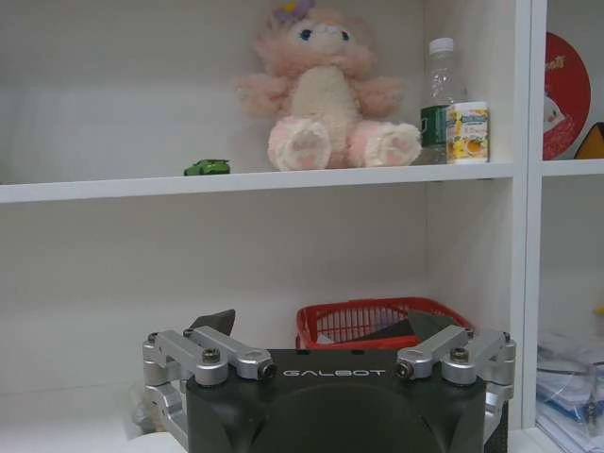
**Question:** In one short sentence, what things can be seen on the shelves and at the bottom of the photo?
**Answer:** There is a plush toy, a small green toy, a clear bottle, a small yellow and white container, a red basket, a round red item, some plastic-wrapped items and a robot gripper.

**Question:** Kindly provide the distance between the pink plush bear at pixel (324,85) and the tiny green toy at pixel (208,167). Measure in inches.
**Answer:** 8.1 inches.

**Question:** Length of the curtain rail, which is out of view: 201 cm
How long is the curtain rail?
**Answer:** 201 cm

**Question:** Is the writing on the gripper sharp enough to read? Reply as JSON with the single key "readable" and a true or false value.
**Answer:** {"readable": true}

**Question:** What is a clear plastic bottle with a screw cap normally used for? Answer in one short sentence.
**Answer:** It is normally used for holding a drink such as water.

